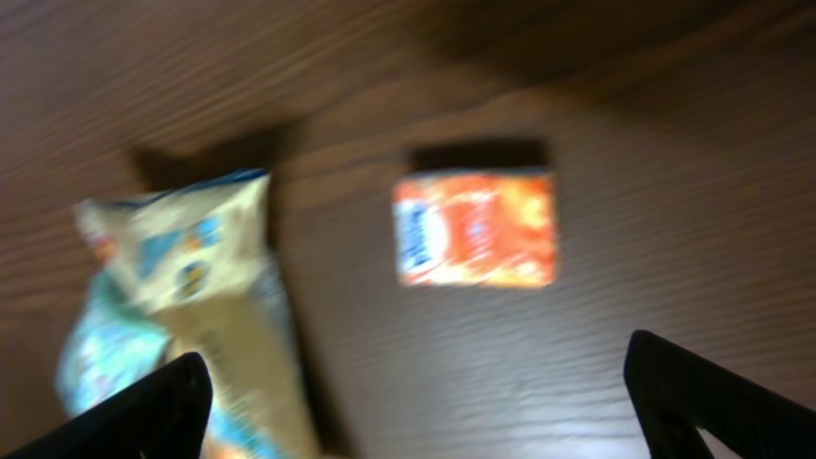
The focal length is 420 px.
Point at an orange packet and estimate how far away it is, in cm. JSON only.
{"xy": [474, 230], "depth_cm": 19.0}
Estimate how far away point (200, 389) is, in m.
0.092
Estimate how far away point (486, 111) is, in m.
0.209
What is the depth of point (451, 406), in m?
0.234
